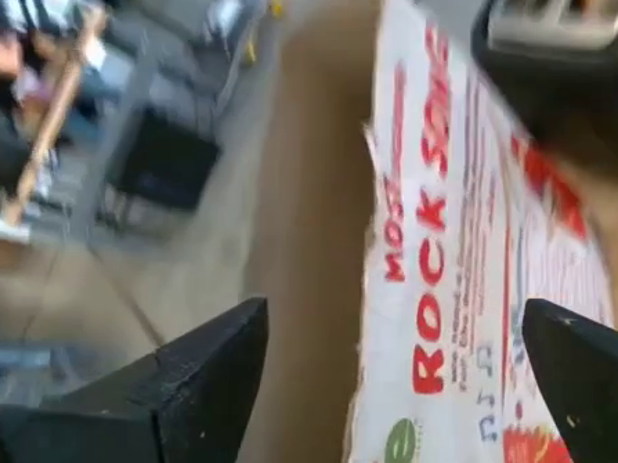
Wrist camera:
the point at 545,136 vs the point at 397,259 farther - The point at 545,136
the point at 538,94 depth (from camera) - 299 mm
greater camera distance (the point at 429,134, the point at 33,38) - The point at 33,38
